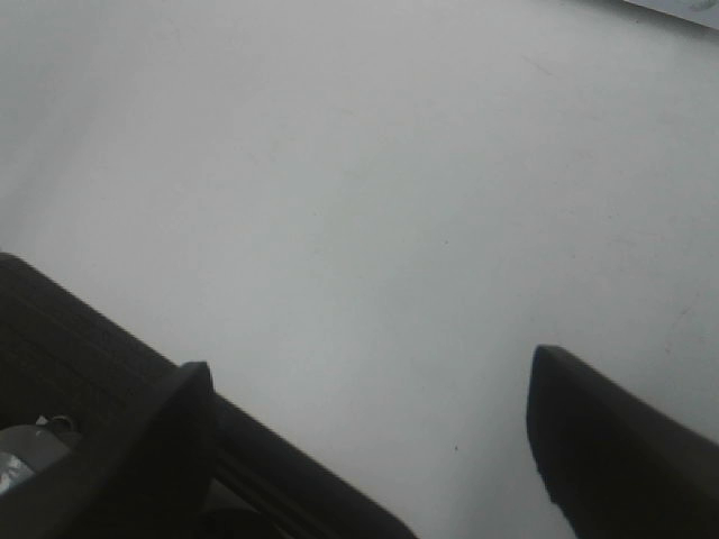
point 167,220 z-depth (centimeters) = 36.3
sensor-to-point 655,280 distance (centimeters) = 29.0
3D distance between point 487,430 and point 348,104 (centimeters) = 21.3
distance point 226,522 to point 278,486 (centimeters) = 3.0
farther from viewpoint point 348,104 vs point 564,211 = point 348,104
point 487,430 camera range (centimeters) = 28.8
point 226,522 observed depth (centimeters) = 28.7
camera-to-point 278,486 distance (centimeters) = 29.3
